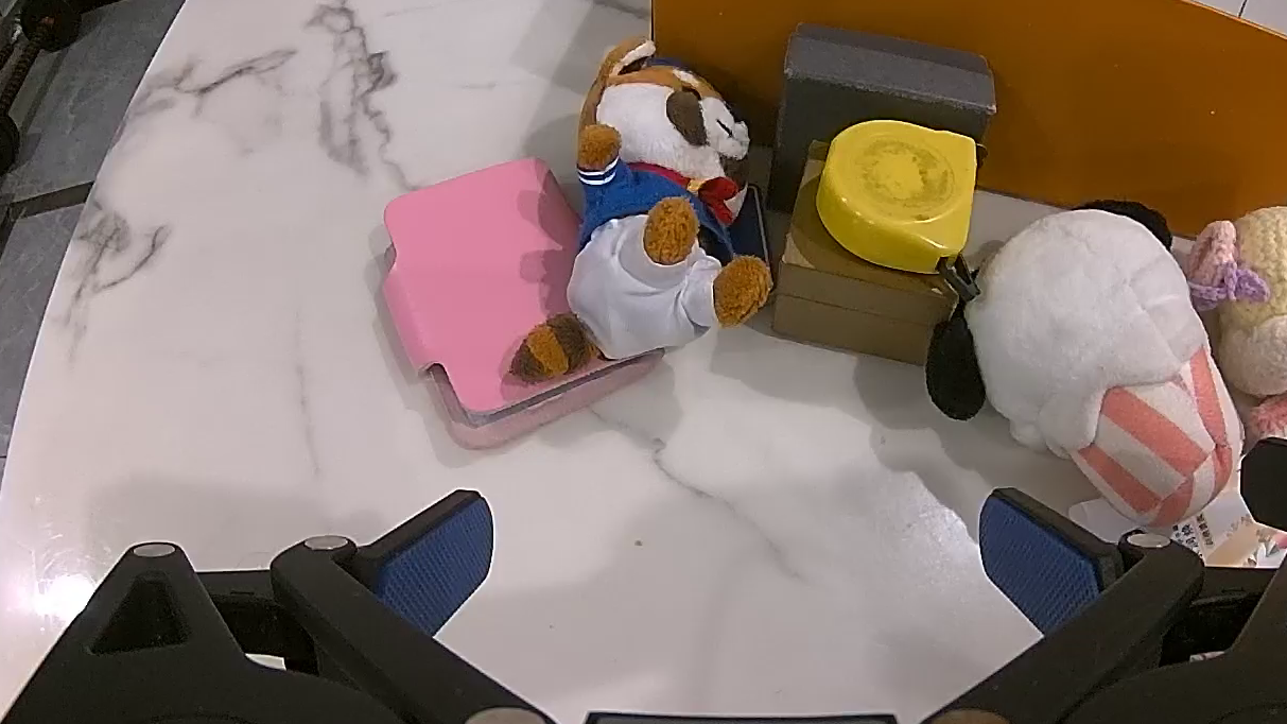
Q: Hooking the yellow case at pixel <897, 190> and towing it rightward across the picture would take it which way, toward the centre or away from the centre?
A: Away from the centre.
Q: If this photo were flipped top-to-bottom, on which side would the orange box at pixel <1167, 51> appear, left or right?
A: Right.
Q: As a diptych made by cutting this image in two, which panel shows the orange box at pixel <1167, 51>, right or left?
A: Right.
